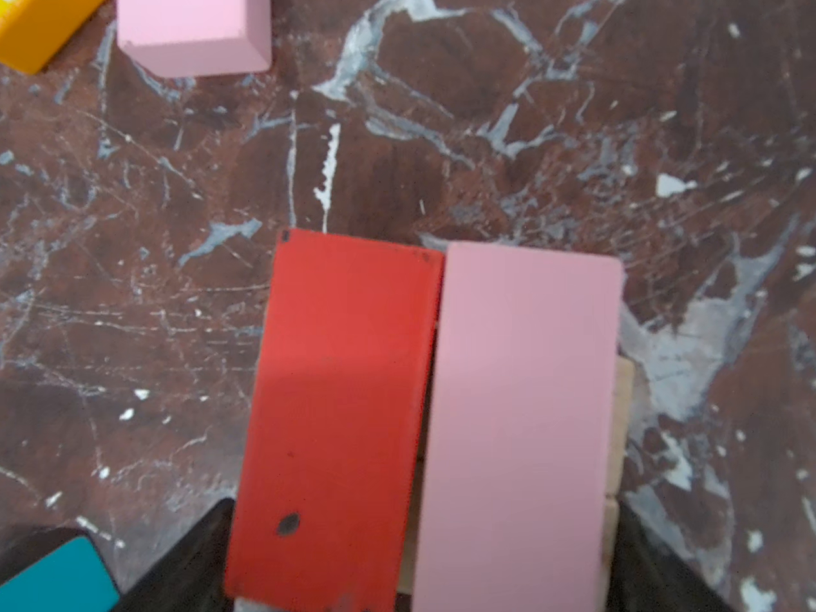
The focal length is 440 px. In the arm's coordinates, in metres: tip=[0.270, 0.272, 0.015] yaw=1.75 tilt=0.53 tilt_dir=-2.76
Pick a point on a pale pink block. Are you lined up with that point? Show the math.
Pale pink block: at (521, 398)
Going straight down, the gripper lands at: (410, 520)
Offset right in the picture ~ 0.022 m
Offset up in the picture ~ 0.030 m
Picture right, in the arm's axes = (cos(yaw), sin(yaw)) = (cos(1.75), sin(1.75)) = (-0.178, 0.984)
Picture up, in the arm's axes = (-sin(yaw), cos(yaw)) = (-0.984, -0.178)
Move = offset right * picture right + offset up * picture up = 0.022 * (-0.178, 0.984) + 0.030 * (-0.984, -0.178) = (-0.033, 0.016) m
Target = tip + move = (0.270, 0.272) + (-0.033, 0.016) = (0.237, 0.288) m
Length of the move = sqrt((-0.033)**2 + 0.016**2) = 0.037 m
Lined up (within 0.02 m)? 0.037 >= 0.02, so no
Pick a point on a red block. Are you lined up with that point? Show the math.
Red block: at (324, 491)
Going straight down, the gripper lands at: (410, 520)
Offset right in the picture ~ -0.011 m
Offset up in the picture ~ 0.015 m
Picture right, in the arm's axes = (cos(yaw), sin(yaw)) = (cos(1.75), sin(1.75)) = (-0.178, 0.984)
Picture up, in the arm's axes = (-sin(yaw), cos(yaw)) = (-0.984, -0.178)
Move = offset right * picture right + offset up * picture up = -0.011 * (-0.178, 0.984) + 0.015 * (-0.984, -0.178) = (-0.013, -0.013) m
Target = tip + move = (0.270, 0.272) + (-0.013, -0.013) = (0.257, 0.259) m
Length of the move = sqrt((-0.013)**2 + (-0.013)**2) = 0.018 m
Lined up (within 0.02 m)? 0.018 < 0.02, so yes
